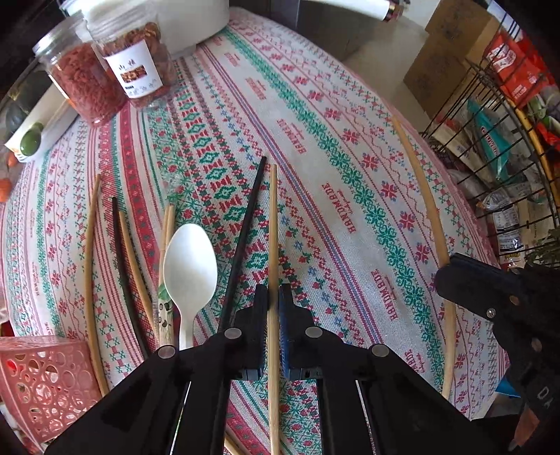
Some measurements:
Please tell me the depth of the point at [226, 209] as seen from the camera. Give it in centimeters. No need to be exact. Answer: approximately 14 cm
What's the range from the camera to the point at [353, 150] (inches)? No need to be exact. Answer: approximately 6 in
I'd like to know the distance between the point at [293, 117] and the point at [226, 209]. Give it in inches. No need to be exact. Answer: approximately 4 in
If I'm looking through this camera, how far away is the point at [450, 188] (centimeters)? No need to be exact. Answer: approximately 15 cm
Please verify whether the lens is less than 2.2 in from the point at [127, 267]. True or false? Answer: false
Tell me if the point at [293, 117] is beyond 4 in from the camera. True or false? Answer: true
